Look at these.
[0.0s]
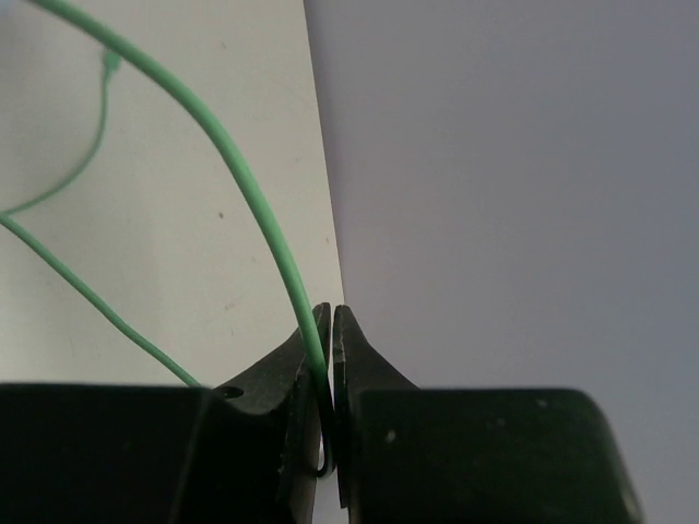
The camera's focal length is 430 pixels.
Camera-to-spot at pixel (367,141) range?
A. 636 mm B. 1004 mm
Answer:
A
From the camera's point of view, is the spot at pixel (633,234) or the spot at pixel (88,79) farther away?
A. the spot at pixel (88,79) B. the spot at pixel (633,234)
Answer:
B
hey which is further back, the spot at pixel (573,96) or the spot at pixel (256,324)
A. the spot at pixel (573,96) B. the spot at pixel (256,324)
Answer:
B
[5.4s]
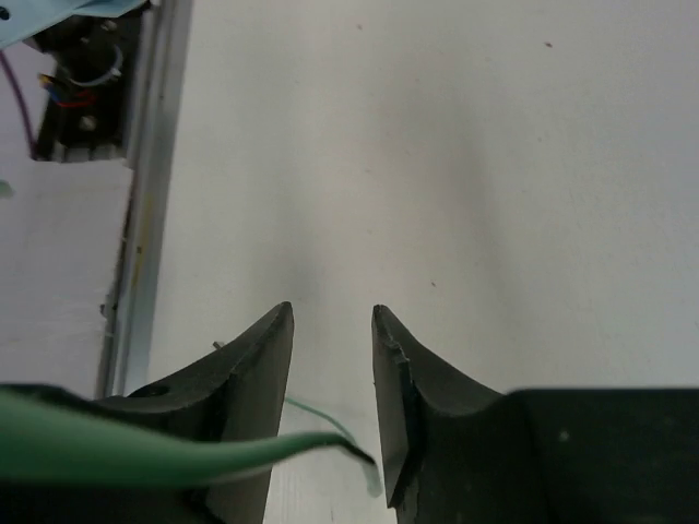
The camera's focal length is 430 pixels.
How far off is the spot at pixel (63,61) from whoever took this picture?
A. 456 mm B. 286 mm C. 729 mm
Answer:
A
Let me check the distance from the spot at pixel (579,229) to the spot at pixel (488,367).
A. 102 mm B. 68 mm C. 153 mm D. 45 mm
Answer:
C
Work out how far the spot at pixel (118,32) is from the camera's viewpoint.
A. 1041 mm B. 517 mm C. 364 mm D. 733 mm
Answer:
B
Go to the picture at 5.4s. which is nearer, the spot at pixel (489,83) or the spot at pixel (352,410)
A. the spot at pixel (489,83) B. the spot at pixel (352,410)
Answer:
B
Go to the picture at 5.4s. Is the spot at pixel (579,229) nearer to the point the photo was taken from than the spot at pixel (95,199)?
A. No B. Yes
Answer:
B
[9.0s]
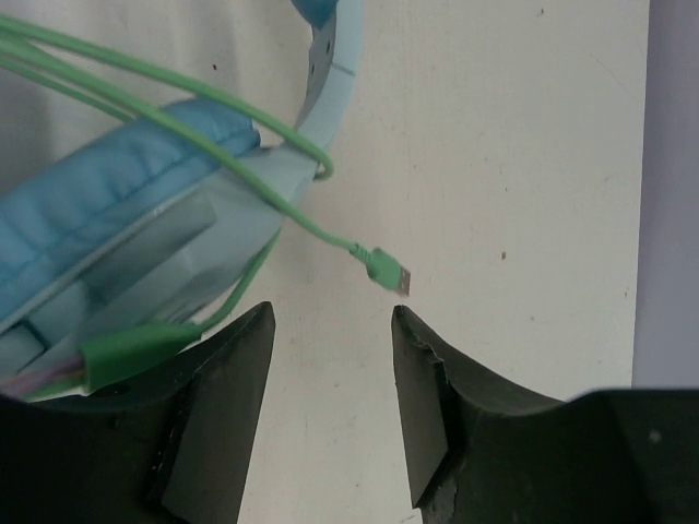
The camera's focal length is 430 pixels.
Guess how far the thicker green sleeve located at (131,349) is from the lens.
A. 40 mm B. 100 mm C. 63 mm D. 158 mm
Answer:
B
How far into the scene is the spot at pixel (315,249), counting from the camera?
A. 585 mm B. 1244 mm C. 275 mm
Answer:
C
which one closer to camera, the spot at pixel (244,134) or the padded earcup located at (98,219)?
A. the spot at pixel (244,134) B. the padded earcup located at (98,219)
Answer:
B
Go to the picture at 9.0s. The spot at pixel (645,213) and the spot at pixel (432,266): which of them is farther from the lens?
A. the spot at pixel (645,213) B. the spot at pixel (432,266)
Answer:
A
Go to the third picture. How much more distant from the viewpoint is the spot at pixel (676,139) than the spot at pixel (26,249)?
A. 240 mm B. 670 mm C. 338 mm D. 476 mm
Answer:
C
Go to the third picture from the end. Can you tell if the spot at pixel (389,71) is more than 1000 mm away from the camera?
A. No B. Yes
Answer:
A
